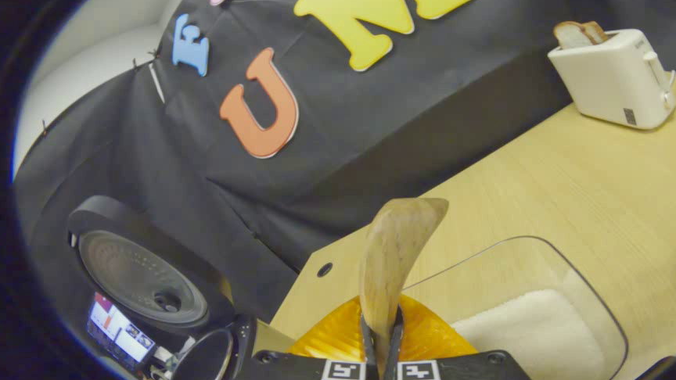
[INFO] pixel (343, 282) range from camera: 54.3 cm
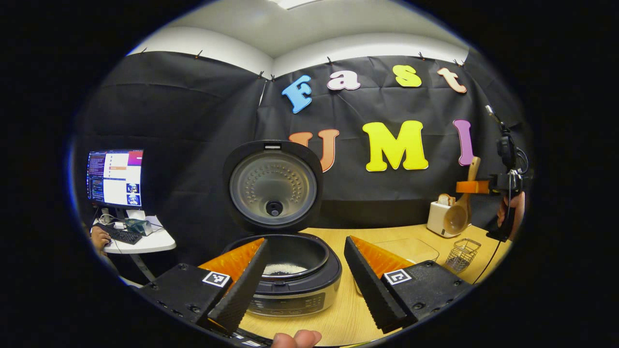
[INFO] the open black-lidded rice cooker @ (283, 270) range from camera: 30.3 cm
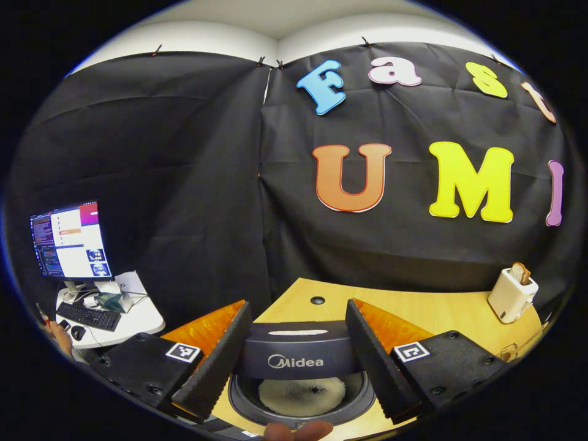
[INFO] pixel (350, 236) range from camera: 67.5 cm
